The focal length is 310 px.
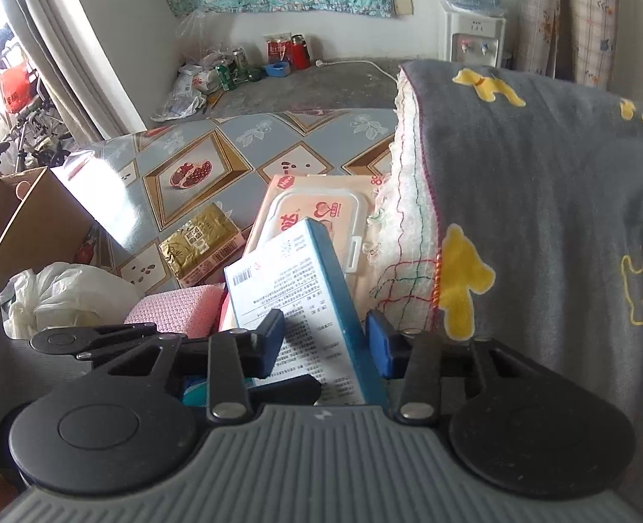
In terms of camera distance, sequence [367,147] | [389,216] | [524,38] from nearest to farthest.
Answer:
[389,216] → [367,147] → [524,38]

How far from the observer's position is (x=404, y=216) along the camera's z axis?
7.77 inches

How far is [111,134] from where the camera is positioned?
1377 millimetres

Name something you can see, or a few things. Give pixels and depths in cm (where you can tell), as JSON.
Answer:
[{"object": "grey quilt", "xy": [532, 186], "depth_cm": 20.7}, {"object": "cardboard box", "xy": [24, 233]}]

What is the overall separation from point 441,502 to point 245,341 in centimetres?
8.0

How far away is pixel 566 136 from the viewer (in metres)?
0.23

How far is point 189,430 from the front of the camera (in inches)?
1.94

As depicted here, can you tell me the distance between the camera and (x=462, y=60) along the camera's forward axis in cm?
108.4

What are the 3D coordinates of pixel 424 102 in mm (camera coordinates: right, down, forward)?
(97, -147, 261)

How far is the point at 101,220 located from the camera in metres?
0.39

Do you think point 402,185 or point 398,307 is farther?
point 402,185

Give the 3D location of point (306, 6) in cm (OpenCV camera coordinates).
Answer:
(-7.4, -124.6, 120.6)

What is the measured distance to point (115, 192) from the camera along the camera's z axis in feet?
1.35

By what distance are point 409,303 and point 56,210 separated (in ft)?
1.44

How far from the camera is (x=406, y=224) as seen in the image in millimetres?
193

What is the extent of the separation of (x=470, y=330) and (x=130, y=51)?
5.838 feet

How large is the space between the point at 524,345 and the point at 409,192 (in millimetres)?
124

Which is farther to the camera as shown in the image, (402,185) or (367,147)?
(367,147)
